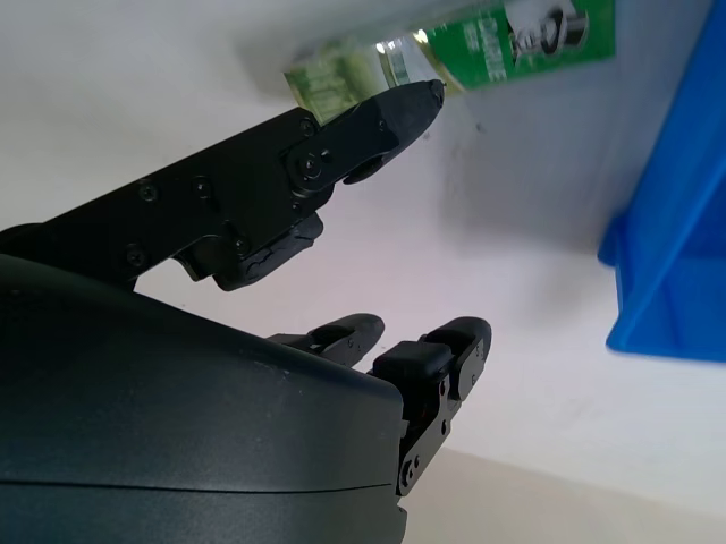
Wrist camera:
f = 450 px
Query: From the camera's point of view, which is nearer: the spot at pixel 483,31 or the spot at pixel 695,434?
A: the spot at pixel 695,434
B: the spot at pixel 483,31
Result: B
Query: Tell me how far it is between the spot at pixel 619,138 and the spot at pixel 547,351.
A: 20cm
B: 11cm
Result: A
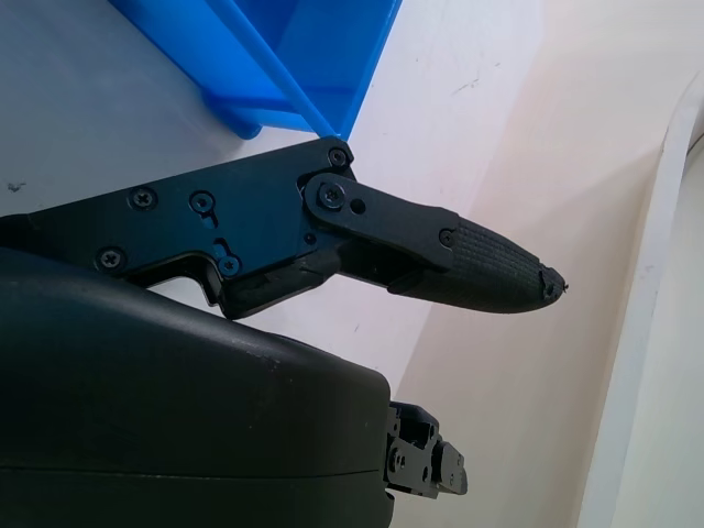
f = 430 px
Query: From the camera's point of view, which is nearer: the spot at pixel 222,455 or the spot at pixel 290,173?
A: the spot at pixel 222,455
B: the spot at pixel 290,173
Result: A
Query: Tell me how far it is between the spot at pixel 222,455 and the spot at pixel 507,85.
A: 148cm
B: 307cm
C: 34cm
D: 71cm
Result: D
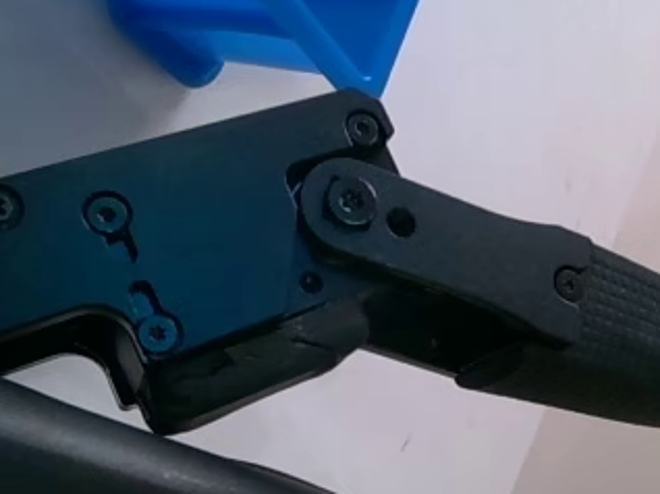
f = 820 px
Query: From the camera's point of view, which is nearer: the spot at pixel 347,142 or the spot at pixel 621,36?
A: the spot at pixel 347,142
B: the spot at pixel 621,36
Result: A
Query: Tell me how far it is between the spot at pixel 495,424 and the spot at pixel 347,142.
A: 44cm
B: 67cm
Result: A
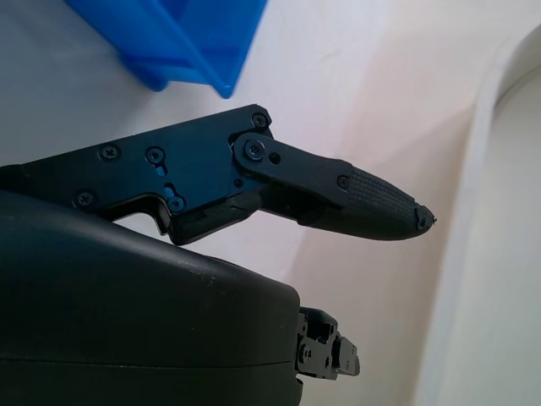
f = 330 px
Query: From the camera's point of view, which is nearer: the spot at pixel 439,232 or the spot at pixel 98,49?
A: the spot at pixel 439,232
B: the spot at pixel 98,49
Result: B
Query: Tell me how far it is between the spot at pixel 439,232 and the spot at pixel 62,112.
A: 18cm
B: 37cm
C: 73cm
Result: C
